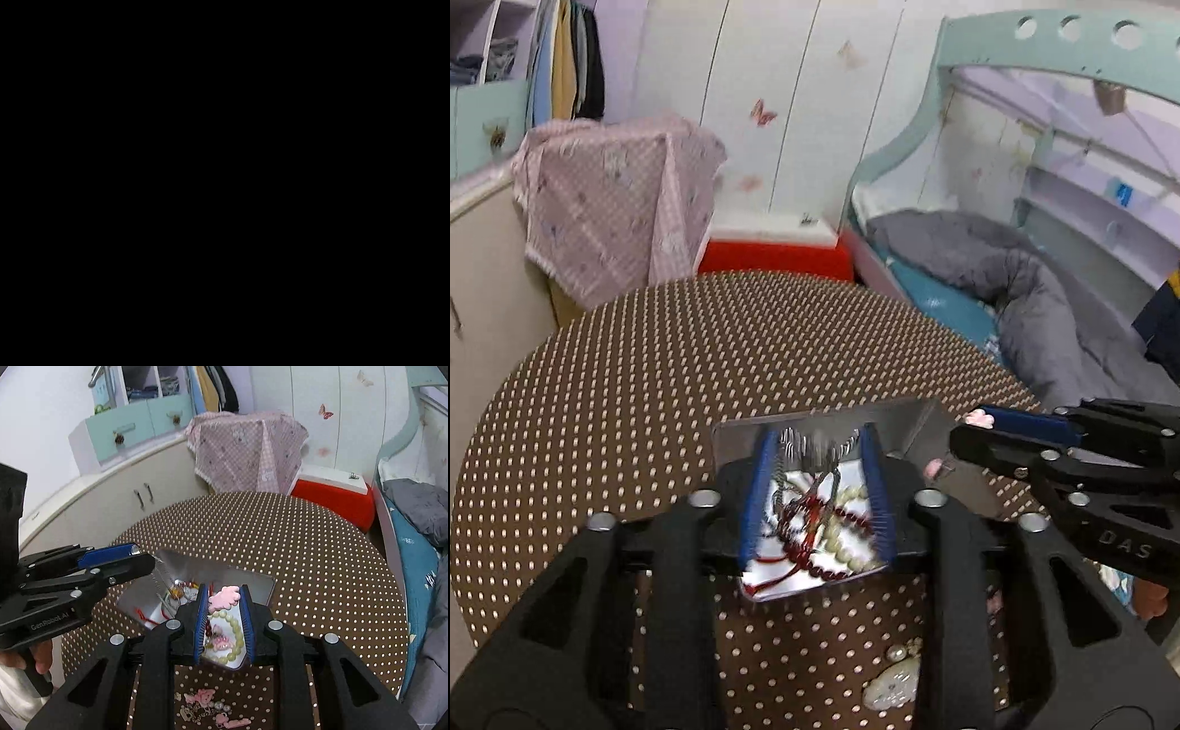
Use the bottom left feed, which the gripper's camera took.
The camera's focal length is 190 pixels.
I want to know how far the red box seen at (333, 495) is from the camera. Tell me briefly. -> Around 1131 mm.
Depth of the pink flower-shaped ornament seen at (225, 599) from the viewer? Tell me briefly. -> Maybe 118 mm.
Where along the depth axis is the cabinet seen at (102, 504), counting from the camera? Tell me briefly. -> Approximately 647 mm.
From the camera's viewpoint, is point (293, 429) closer in than the open metal tin seen at (269, 585)? Return a boolean. -> false
Of point (96, 481) and point (206, 688), which lies nearer to the camera? Tell me briefly. -> Closer: point (206, 688)
Using depth, how far is point (181, 524) from the pink flower-shaped ornament seen at (225, 599)? Answer in a sentence. -> I get 276 mm.
which one closer to camera, point (181, 524) or point (226, 698)? Answer in a sentence. -> It's point (226, 698).
If you measured straight from the cabinet seen at (102, 504) to the red box seen at (333, 495) with a ruler, what would you get? Answer in a sentence. -> It's about 1405 mm.
